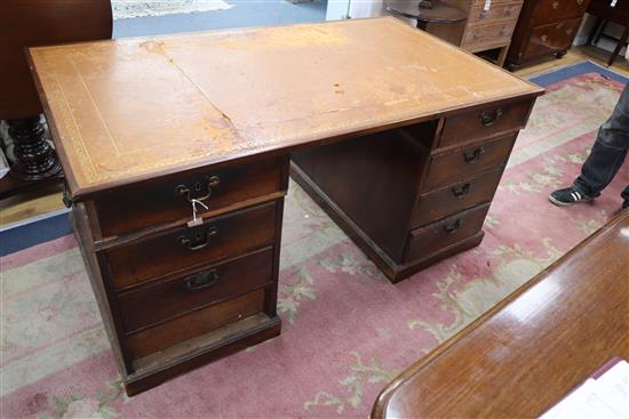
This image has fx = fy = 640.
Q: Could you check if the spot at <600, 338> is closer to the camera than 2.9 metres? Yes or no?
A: yes
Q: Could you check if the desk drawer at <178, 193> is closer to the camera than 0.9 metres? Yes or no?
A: no
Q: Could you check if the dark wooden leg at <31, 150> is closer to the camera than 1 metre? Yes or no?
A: no
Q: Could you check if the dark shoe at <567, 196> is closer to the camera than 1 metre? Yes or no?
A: no
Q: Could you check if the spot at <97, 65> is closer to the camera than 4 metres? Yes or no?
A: yes
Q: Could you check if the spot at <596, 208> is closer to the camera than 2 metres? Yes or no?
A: no
